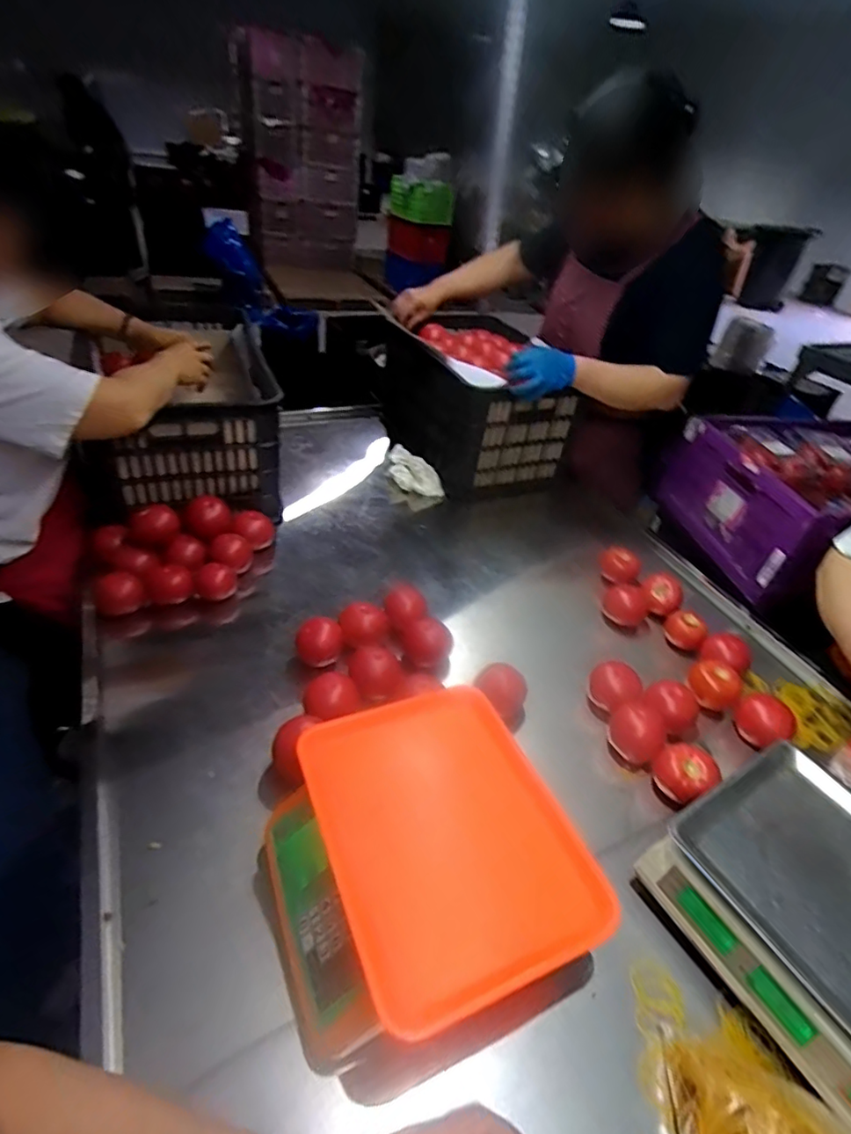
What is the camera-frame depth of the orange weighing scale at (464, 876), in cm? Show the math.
Opposite edges: (288, 976), (608, 878)
True span across the line of sight ~ 34.5 cm
Apparent span = sqrt((608 - 288)**2 + (976 - 878)**2) = 335 px
Focal length ~ 560 px
Depth = focal length * true span / apparent span = 560 * 34.5 / 335 = 57.7 cm
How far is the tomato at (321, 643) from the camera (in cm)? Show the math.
Opposite edges: (319, 616), (319, 669)
True span across the line of sight ~ 8.1 cm
Apparent span = 669 - 616 = 53 px
Depth = focal length * true span / apparent span = 560 * 8.1 / 53 = 85.6 cm
